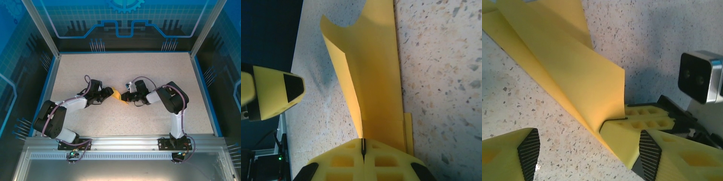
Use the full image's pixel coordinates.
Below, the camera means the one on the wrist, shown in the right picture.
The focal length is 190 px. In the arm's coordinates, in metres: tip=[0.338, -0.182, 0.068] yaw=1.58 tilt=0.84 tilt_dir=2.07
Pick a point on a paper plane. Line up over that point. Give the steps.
Paper plane: pixel (553, 55)
Going straight down, the gripper lands at: (534, 110)
Offset right in the picture ≈ 0.008 m
Offset up in the picture ≈ 0.040 m
Picture right, in the arm's axes = (cos(yaw), sin(yaw)) = (cos(1.58), sin(1.58)) = (-0.009, 1.000)
Picture up, in the arm's axes = (-sin(yaw), cos(yaw)) = (-1.000, -0.009)
Move = offset right × picture right + offset up × picture up = 0.008 × (-0.009, 1.000) + 0.040 × (-1.000, -0.009) = (-0.040, 0.008) m
New position = tip + move = (0.338, -0.182) + (-0.040, 0.008) = (0.298, -0.174) m
Distance to move = √((-0.040)² + 0.008²) = 0.041 m
Lined up already (within 0.02 m)? 0.041 ≥ 0.02, so no
